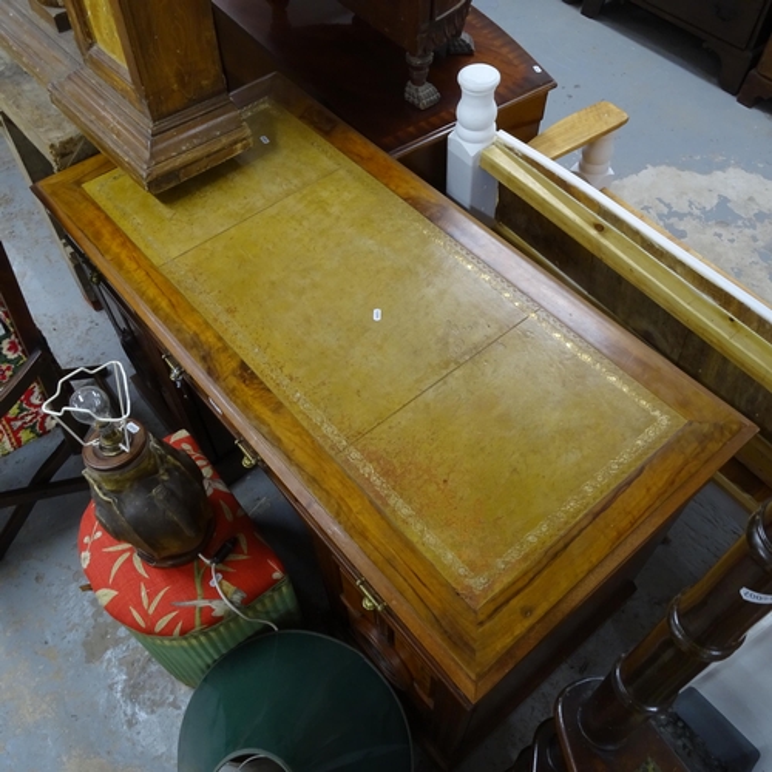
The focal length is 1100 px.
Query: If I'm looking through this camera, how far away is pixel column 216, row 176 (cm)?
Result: 249.6cm
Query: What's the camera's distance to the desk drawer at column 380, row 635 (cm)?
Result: 239.9cm
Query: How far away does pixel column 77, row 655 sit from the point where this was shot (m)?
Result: 2.744m
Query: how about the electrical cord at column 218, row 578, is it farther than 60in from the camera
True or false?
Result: True
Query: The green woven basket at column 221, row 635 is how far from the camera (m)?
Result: 2.395m
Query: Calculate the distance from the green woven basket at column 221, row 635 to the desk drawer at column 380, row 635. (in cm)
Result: 34.5cm
